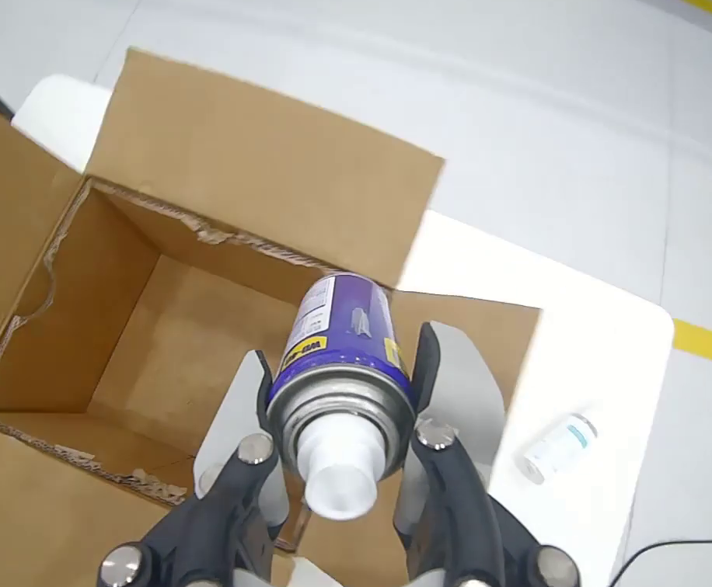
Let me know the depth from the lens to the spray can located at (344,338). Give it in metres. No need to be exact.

About 0.1m.

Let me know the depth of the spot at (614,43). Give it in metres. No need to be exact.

About 1.6m.

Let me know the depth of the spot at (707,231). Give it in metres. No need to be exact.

About 1.3m.

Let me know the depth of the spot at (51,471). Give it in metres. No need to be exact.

About 0.3m.

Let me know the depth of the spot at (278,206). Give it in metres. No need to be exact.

About 0.3m.

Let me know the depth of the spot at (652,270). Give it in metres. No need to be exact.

About 1.2m.

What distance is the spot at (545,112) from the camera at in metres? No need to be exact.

About 1.4m.

